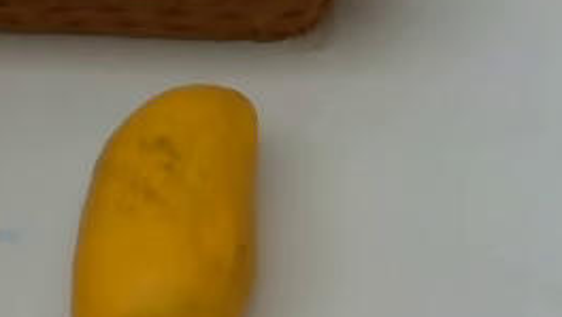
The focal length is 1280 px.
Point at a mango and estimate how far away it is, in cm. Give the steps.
Position in the image: (164, 228)
Endpoints: (80, 234), (257, 238)
Span in the image = √((257 − 80)² + (238 − 234)²) = 177 px
Actual span ≈ 5.8 cm
Depth = focal length × actual span ÷ span in the image = 1280 × 5.8 ÷ 177 = 41.9 cm
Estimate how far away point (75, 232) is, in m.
0.468
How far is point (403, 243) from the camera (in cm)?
46.4
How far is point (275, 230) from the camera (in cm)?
46.8
